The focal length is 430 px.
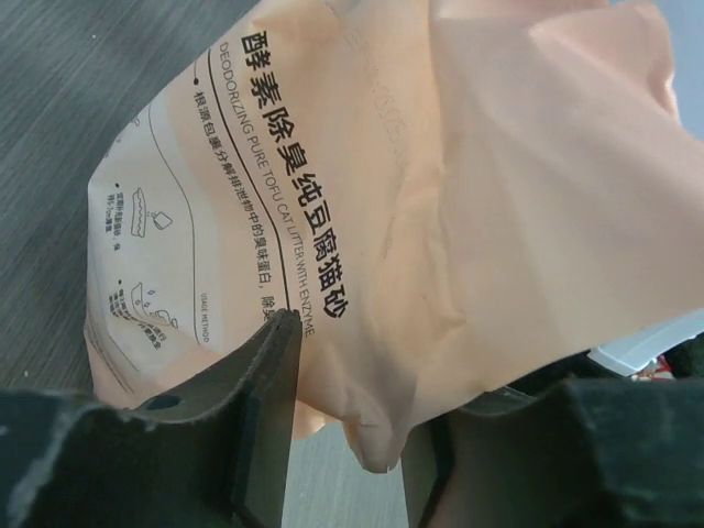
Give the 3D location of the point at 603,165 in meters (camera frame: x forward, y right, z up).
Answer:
(0.076, 0.044, 0.018)

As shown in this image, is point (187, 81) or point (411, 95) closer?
point (411, 95)

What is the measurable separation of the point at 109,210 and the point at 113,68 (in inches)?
6.73

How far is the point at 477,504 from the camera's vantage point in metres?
0.060

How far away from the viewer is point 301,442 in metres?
0.338

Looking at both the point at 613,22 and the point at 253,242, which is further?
the point at 253,242

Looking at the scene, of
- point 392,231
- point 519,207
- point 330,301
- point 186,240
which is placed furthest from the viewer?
point 186,240

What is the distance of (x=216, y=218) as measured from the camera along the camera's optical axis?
0.569 feet

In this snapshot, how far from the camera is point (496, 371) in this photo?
0.082m

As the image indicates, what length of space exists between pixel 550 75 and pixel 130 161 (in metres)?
0.181

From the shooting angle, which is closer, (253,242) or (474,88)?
(474,88)

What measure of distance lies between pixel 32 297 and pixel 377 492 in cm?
30.5

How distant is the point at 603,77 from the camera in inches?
3.19

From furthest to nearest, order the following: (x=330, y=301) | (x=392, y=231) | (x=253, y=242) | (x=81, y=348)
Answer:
(x=81, y=348), (x=253, y=242), (x=330, y=301), (x=392, y=231)

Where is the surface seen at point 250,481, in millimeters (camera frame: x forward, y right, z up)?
(75, -18, -38)

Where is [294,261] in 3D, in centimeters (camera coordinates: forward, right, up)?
(14.7, -2.0, 0.2)

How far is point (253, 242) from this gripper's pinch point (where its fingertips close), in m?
0.045

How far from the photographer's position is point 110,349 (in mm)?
204

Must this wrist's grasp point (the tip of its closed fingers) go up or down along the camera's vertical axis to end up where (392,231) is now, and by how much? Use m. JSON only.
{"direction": "up", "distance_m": 0.027}

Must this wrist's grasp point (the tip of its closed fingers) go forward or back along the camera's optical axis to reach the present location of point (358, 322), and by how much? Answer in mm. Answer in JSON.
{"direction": "back", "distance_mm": 31}

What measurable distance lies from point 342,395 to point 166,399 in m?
0.059

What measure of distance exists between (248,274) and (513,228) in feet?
0.346

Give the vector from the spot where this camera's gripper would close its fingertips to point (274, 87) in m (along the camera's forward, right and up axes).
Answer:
(0.001, -0.024, 0.081)

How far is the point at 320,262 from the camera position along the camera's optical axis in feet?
0.450

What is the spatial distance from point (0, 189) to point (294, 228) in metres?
0.209

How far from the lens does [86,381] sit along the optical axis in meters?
0.250

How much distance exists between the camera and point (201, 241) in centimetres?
17.6
